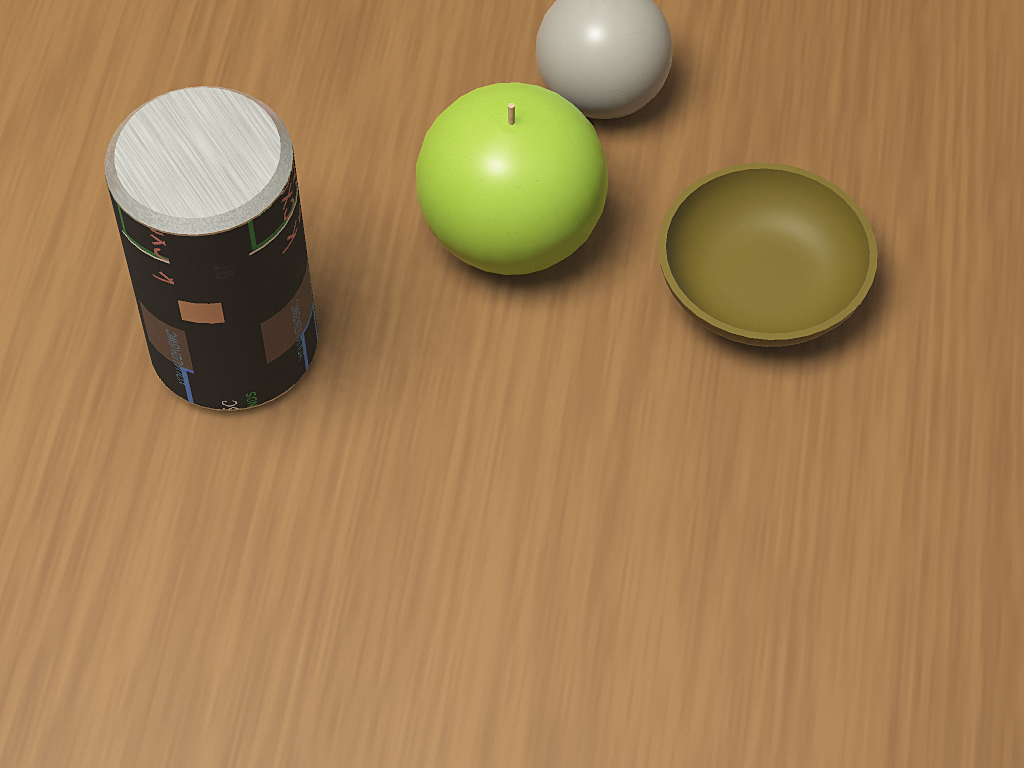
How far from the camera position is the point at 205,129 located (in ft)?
2.63

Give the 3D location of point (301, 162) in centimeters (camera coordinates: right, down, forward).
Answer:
(-8.7, -9.2, 94.8)

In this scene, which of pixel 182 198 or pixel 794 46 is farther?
pixel 794 46

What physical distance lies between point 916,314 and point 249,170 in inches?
11.03

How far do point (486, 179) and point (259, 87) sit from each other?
0.15m

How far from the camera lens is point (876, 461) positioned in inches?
34.23

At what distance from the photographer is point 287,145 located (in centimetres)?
80.1

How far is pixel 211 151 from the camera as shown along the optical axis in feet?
2.61

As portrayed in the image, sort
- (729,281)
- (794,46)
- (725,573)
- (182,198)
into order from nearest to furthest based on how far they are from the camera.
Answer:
1. (182,198)
2. (725,573)
3. (729,281)
4. (794,46)

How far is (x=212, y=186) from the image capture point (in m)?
0.79

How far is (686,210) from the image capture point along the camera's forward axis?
91.2 cm

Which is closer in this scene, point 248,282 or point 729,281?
point 248,282

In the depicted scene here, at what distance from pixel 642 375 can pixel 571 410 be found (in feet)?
0.11

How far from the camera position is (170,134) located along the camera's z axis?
801 millimetres

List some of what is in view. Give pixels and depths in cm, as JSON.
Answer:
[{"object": "ball", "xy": [604, 54], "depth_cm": 91.6}, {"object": "bowl", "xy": [767, 254], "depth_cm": 91.7}]

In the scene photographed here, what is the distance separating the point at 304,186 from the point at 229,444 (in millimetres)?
126

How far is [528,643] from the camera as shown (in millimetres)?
829

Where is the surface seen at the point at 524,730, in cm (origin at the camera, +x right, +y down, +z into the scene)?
(0.4, 12.3, 81.0)
